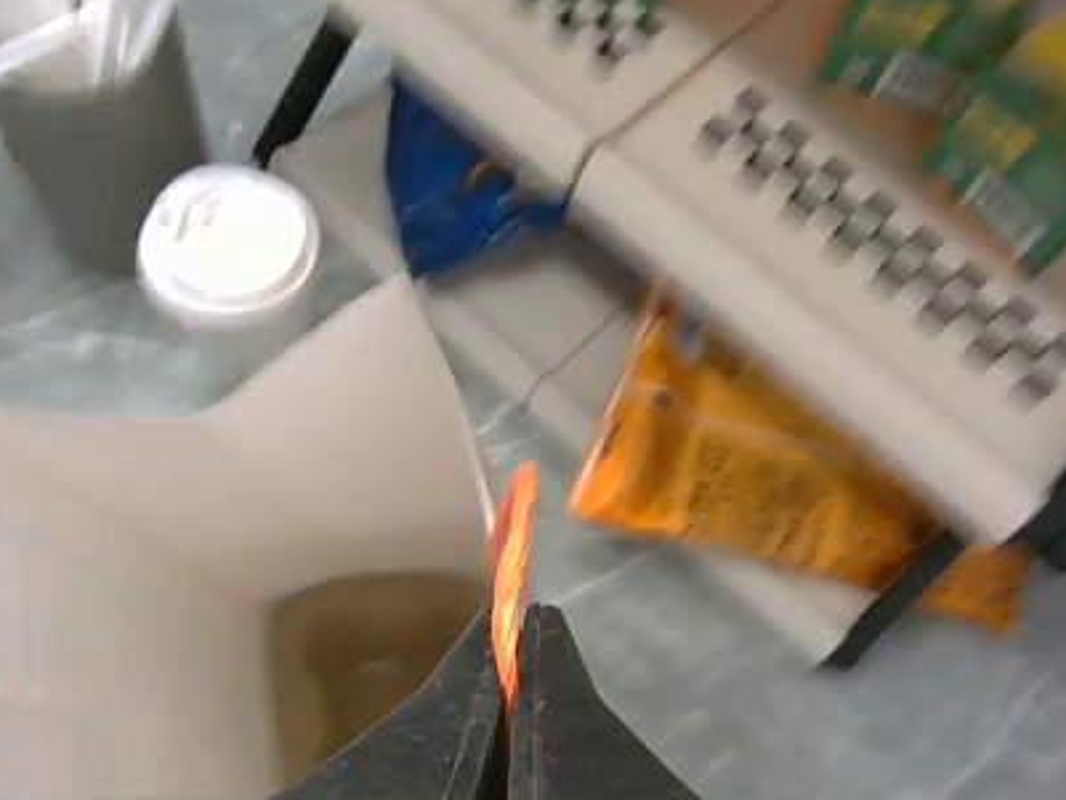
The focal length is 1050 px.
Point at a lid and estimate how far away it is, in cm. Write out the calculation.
Position in the image: (229, 243)
Opposite edges: (142, 262), (312, 218)
Size in the image = sqrt((312 - 142)^2 + (262 - 218)^2) = 176 px
Real size: about 8.7 cm
Depth = focal length * real size / size in the image = 1050 * 8.7 / 176 = 51.9 cm
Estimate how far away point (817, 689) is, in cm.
59.9
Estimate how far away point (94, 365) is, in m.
0.62
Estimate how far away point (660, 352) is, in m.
0.58
